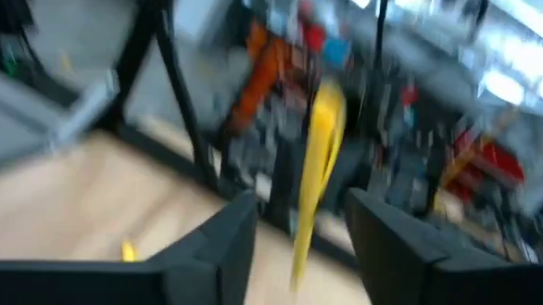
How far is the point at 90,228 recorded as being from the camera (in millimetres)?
357

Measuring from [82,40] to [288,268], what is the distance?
3.607 metres

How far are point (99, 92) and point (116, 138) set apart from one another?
92mm

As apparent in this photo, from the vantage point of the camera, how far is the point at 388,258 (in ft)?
0.247

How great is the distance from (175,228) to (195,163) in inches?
6.65

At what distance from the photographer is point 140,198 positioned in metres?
0.448

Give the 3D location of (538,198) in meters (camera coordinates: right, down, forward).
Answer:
(3.403, 0.589, 3.799)

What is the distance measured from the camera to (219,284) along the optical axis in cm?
5.9

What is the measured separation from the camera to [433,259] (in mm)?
59

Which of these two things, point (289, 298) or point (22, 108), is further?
point (22, 108)

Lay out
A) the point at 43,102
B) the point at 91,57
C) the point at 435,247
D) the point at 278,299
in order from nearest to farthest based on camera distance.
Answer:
the point at 435,247 → the point at 278,299 → the point at 43,102 → the point at 91,57

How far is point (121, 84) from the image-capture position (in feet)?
1.676

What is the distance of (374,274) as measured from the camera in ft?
0.274

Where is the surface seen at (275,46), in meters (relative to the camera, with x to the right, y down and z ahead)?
(0.033, -0.841, 2.372)

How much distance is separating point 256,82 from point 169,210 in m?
2.087

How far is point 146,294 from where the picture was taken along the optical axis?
0.118ft

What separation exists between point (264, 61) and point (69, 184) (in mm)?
2162

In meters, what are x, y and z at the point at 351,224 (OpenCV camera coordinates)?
(0.027, 0.024, 0.100)

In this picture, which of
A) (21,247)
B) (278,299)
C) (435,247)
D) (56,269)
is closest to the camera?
(56,269)

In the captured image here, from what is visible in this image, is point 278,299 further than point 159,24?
No

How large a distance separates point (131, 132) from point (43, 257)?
0.974 feet

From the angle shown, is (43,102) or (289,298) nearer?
(289,298)

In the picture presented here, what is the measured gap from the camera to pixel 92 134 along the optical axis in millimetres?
515
